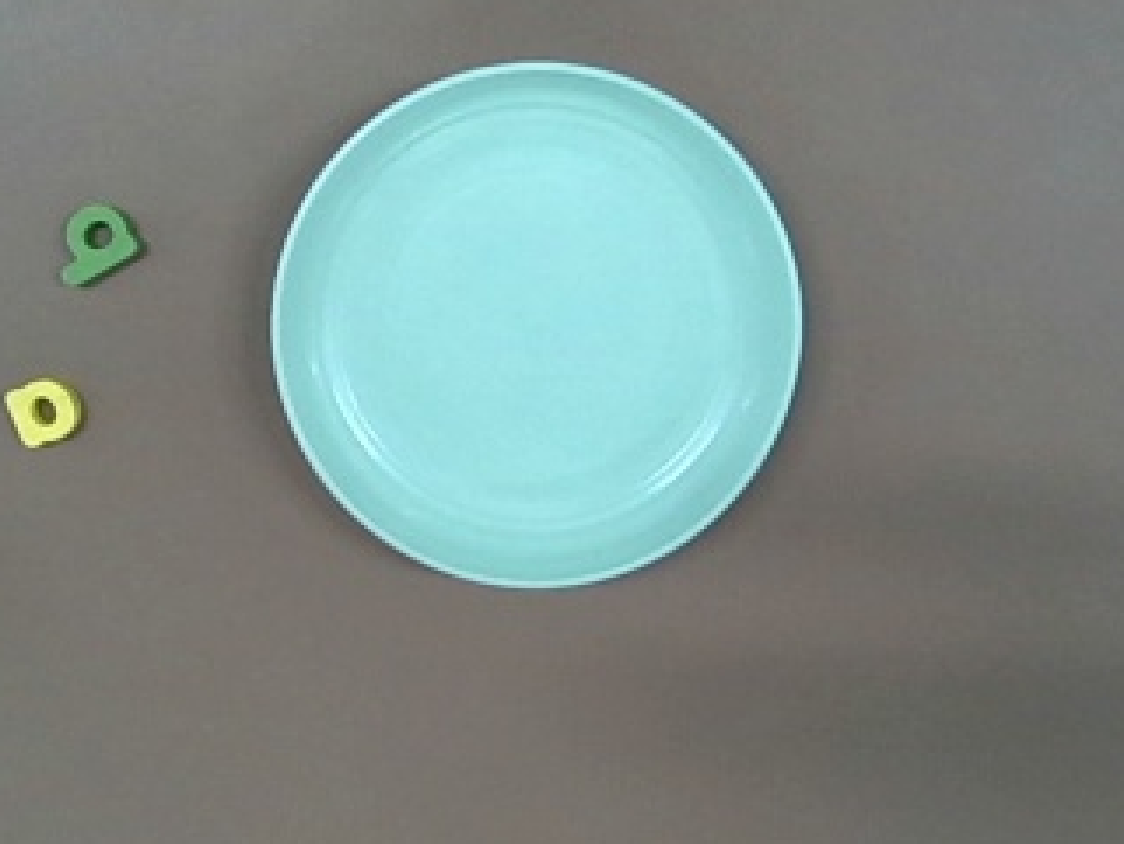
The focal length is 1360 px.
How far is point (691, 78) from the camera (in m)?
0.516
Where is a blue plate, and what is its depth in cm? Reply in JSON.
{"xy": [537, 330], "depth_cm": 52.9}
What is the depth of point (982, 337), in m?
0.534
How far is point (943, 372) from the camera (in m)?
0.537
